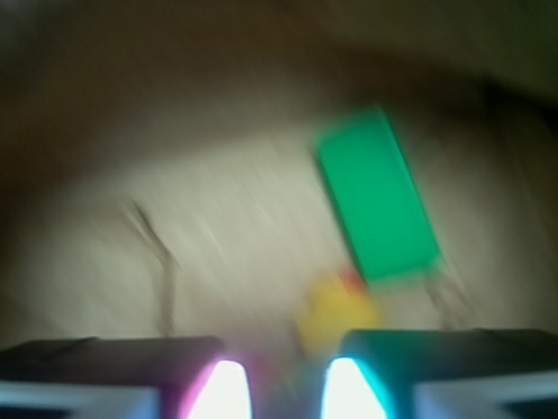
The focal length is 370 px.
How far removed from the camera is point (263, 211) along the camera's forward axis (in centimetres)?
14.9

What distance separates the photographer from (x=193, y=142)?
0.482ft

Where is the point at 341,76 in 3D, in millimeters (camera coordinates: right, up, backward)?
(23, 49, -140)

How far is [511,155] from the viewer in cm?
14.9

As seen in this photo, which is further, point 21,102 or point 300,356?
point 300,356

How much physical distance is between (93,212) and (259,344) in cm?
8.3

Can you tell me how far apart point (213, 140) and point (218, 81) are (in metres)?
0.024

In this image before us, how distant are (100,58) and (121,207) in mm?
61

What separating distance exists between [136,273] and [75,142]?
5.4 centimetres

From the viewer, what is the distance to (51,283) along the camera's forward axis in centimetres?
13.8

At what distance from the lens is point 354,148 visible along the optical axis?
0.452ft

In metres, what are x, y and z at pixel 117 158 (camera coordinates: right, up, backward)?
(-0.063, 0.020, -0.144)

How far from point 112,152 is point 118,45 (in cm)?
5.3

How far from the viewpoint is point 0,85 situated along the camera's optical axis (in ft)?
0.294

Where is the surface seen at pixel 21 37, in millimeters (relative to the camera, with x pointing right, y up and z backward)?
(-59, 40, -81)

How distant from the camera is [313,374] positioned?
0.137 metres

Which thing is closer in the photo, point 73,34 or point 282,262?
point 73,34

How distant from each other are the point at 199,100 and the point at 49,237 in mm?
79

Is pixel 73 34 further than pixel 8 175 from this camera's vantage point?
No

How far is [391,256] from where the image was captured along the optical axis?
134 millimetres

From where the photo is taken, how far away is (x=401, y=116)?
6.03 inches
